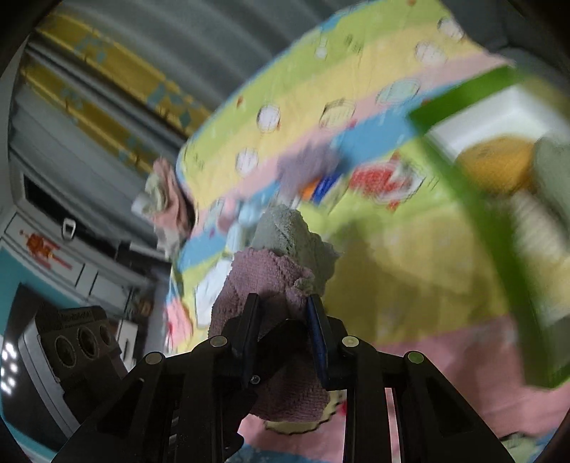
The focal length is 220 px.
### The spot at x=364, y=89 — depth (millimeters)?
Approx. 388 mm

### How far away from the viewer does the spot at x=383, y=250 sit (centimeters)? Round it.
Approx. 21 cm

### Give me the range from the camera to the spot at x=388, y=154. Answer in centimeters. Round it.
Approx. 27 cm

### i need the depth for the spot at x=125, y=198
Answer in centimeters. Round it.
Approx. 120 cm

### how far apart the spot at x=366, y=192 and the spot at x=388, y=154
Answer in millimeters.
Approx. 85 mm

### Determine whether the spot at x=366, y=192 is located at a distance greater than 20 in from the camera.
No

